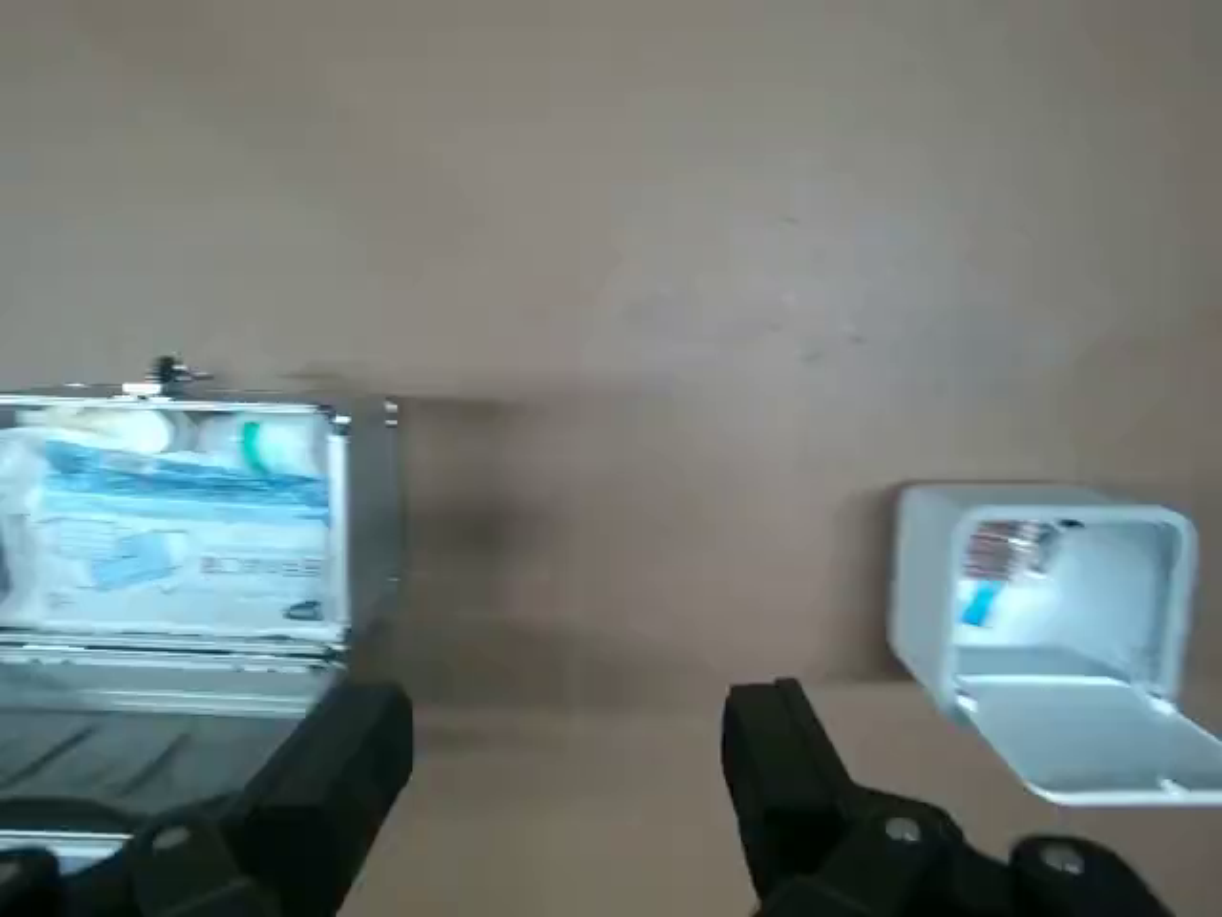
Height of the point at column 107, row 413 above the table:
101 millimetres
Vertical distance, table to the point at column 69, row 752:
182 millimetres
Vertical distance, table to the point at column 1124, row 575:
45 millimetres
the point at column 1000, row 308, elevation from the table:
0 millimetres
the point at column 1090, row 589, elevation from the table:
21 millimetres
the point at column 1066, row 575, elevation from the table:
15 millimetres
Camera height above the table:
559 millimetres
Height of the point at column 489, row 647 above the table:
0 millimetres
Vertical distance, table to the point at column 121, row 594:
113 millimetres
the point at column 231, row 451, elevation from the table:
103 millimetres
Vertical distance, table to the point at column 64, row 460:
105 millimetres
